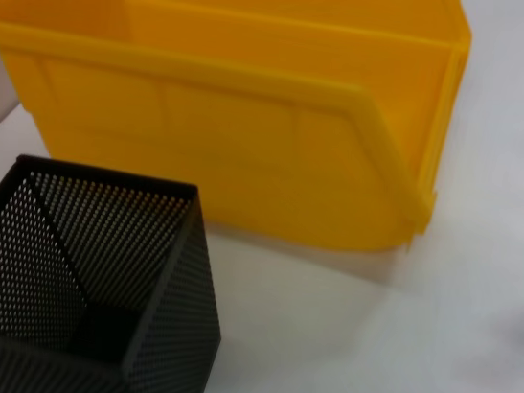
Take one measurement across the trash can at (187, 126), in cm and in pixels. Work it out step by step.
Physical span ~ 21.1 cm
Opposite edges: (37, 126), (447, 126)
Span in the image = 447 - 37 = 410 px
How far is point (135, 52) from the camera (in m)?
0.237
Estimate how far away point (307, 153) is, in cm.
25.2
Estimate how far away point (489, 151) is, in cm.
35.0
